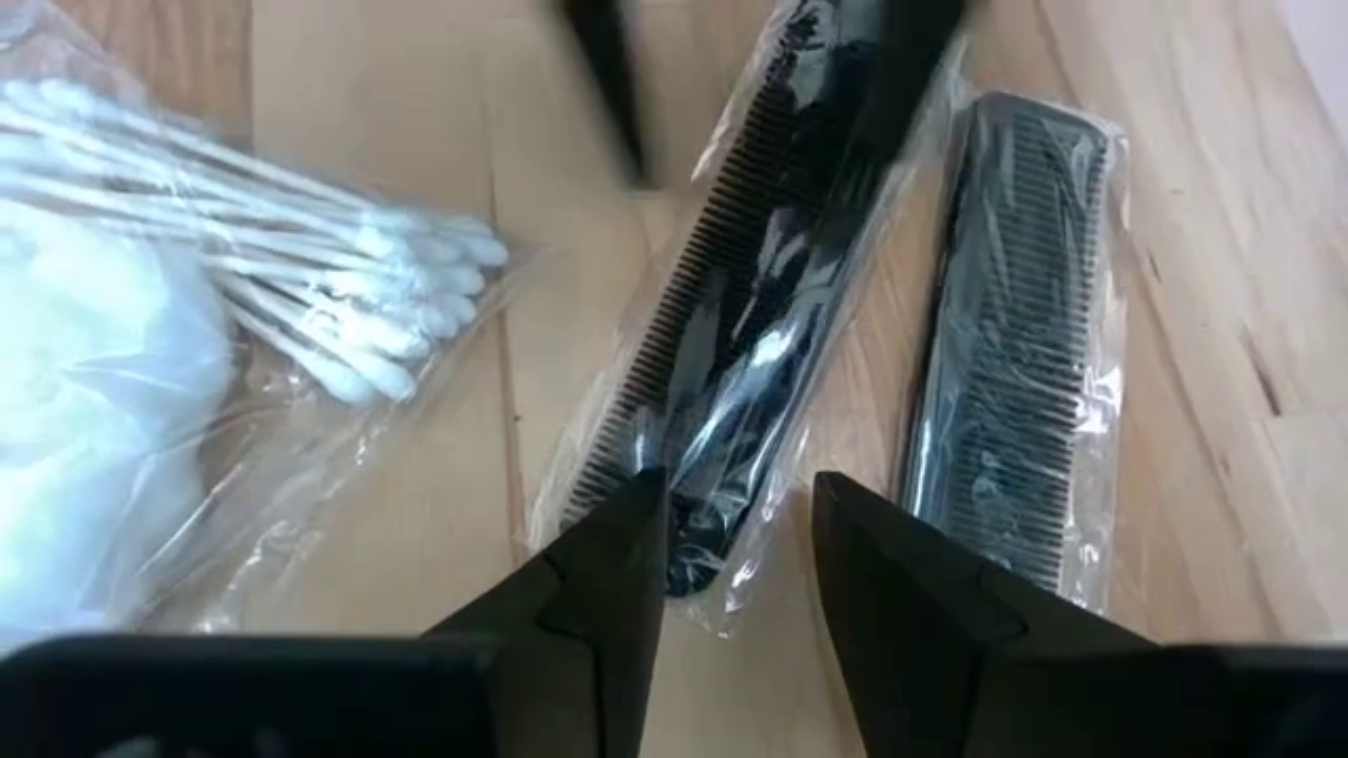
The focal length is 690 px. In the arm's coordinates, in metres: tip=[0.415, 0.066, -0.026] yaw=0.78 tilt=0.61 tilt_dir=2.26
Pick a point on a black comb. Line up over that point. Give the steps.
Black comb: pixel (712, 390)
Where the gripper would land: (739, 498)
Gap right in the picture ≈ -0.004 m
Gap up in the picture ≈ 0.017 m
Picture right, in the arm's axes = (cos(yaw), sin(yaw)) = (cos(0.78), sin(0.78)) = (0.711, 0.703)
Picture up, in the arm's axes = (-sin(yaw), cos(yaw)) = (-0.703, 0.711)
Move = gap right × picture right + gap up × picture up = -0.004 × (0.711, 0.703) + 0.017 × (-0.703, 0.711) = (-0.015, 0.009) m
New position = tip + move = (0.415, 0.066) + (-0.015, 0.009) = (0.400, 0.075) m
Length of the move = √((-0.015)² + 0.009²) = 0.017 m
Lined up before the move (within 0.02 m)? 0.017 < 0.02, so yes
